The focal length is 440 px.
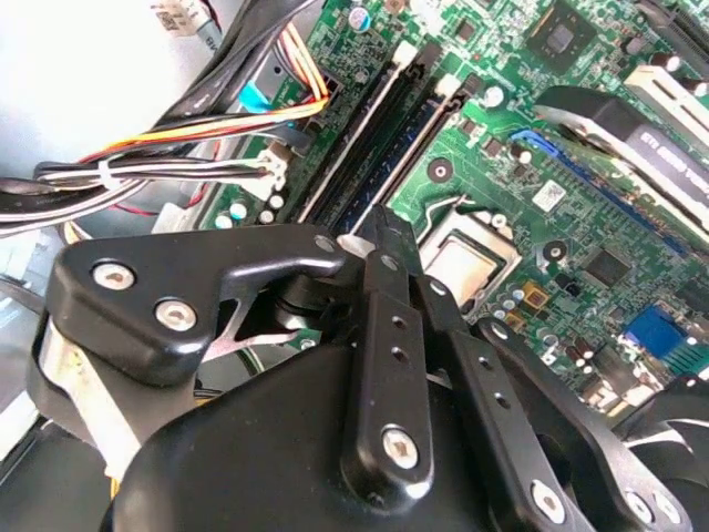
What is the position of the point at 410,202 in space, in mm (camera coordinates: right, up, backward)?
(28, 29, -212)

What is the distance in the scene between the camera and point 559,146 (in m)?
0.174

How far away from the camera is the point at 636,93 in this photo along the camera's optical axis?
0.185m

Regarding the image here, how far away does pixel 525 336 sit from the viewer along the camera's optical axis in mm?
248

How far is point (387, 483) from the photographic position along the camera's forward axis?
0.060 meters

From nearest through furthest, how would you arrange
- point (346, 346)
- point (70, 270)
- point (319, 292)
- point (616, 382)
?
1. point (70, 270)
2. point (346, 346)
3. point (319, 292)
4. point (616, 382)

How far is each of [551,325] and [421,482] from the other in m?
0.209

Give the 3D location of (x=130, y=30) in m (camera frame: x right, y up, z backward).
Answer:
(-0.100, 0.104, -0.194)

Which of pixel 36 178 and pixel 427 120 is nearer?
pixel 36 178

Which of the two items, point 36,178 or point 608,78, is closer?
point 36,178

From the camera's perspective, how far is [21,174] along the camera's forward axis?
21.8 centimetres

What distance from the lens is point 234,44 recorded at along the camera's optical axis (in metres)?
0.128

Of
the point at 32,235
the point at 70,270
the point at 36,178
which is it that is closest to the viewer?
the point at 70,270

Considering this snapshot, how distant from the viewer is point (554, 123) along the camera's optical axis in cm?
16.6

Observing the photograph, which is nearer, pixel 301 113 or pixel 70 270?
pixel 70 270

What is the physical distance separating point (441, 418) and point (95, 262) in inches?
2.72

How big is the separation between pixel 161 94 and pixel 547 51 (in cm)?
17.3

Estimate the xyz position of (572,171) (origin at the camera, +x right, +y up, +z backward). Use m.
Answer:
(0.103, 0.043, -0.206)

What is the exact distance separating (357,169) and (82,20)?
139 mm

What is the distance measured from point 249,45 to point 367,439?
0.115m

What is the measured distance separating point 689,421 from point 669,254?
3.32 inches

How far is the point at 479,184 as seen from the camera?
0.209 metres

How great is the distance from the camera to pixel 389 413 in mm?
70
